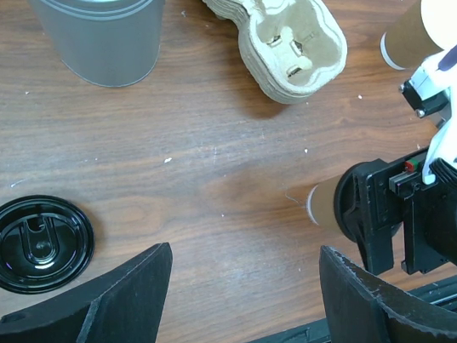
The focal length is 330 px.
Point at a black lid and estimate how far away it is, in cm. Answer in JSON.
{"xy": [38, 236], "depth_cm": 31.0}
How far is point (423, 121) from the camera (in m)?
0.500
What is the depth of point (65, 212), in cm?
31.4
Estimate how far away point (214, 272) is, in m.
0.386
